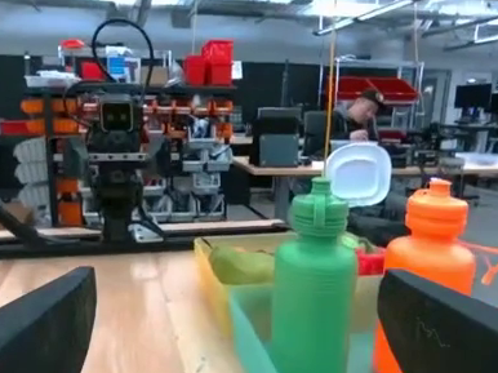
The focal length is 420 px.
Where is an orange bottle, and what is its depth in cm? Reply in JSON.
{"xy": [428, 253], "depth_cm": 35.6}
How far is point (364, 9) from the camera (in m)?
4.826
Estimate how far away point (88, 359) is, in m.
0.440
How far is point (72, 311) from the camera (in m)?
0.090
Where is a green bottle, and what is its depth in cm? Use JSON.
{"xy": [316, 263], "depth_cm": 34.3}
